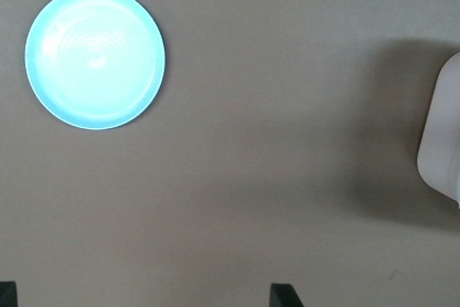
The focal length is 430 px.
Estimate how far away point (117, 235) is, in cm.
62.0
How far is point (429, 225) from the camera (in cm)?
61.1
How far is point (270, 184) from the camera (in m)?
0.605
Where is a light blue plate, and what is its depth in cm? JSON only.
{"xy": [94, 52], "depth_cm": 57.3}
